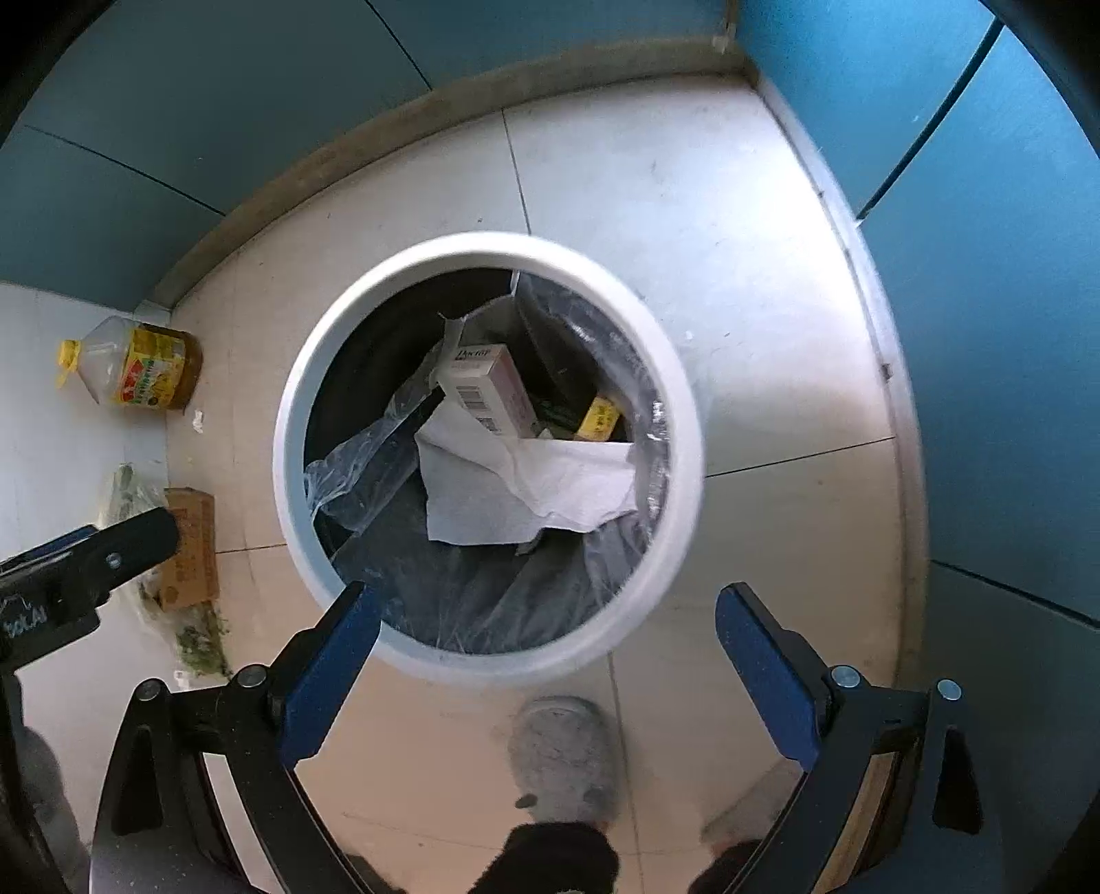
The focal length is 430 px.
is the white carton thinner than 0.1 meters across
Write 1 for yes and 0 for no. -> 1
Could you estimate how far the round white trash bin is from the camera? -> Around 0.191 meters
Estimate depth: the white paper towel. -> Around 0.325 meters
